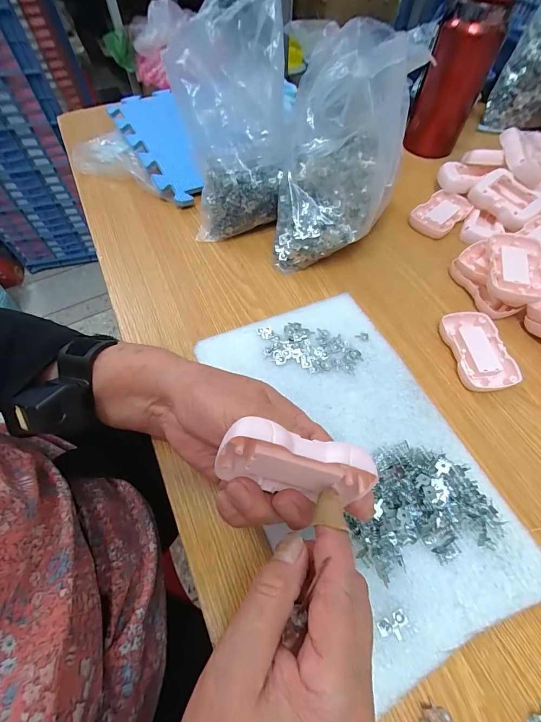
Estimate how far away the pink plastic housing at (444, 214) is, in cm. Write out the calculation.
Edges: (417, 232), (461, 195)
Physical size: about 7.7 cm
Size in pixels = sqrt((461 - 417)^2 + (232 - 195)^2) = 57 px
Focal length: about 320 px
Depth = focal length * physical size / size in pixels = 320 * 7.7 / 57 = 43.2 cm
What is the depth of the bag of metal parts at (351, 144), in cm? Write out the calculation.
Edges: (367, 17), (297, 270)
Physical size: about 27.8 cm
Size in pixels = sqrt((367 - 297)^2 + (270 - 17)^2) = 263 px
Depth = focal length * physical size / size in pixels = 320 * 27.8 / 263 = 33.8 cm
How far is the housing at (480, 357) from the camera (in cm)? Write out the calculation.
Edges: (461, 312), (496, 391)
Physical size: about 8.8 cm
Size in pixels = sqrt((496 - 461)^2 + (391 - 312)^2) = 86 px
Depth = focal length * physical size / size in pixels = 320 * 8.8 / 86 = 32.7 cm
